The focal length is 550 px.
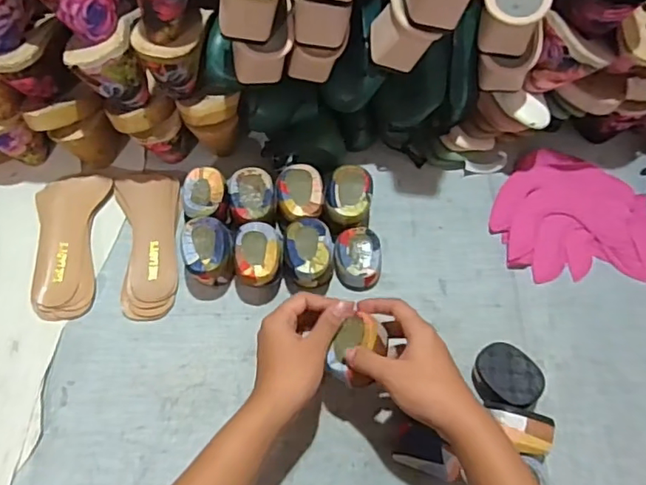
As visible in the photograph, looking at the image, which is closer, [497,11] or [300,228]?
[497,11]

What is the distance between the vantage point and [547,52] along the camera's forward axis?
0.557 metres

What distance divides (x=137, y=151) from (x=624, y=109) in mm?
551

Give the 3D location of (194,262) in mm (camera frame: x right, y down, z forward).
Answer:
(-130, 20, 549)

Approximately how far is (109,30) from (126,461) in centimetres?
40.3

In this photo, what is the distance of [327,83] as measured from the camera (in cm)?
57.8

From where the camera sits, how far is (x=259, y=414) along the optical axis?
0.422 m

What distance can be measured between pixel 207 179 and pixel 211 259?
0.306ft

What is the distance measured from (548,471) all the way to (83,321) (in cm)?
48.1

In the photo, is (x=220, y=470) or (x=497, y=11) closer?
(x=220, y=470)

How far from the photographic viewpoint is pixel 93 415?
539 millimetres

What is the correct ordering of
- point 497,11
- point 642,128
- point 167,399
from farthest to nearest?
point 642,128 → point 167,399 → point 497,11

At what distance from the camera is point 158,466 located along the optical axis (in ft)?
1.704

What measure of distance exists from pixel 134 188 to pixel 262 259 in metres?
0.191

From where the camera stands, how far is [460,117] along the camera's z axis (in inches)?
24.31

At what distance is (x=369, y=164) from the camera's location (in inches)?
26.53

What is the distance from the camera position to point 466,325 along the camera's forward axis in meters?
0.604

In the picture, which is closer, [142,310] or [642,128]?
[142,310]

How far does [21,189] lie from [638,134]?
74.1 cm

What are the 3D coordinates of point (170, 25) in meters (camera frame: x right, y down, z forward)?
(-0.134, -0.190, 0.464)

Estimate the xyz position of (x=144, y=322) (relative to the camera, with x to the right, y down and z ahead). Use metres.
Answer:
(-0.189, 0.084, 0.576)

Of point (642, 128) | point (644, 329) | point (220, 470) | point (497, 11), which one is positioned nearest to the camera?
point (220, 470)

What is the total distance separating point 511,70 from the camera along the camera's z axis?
1.809ft
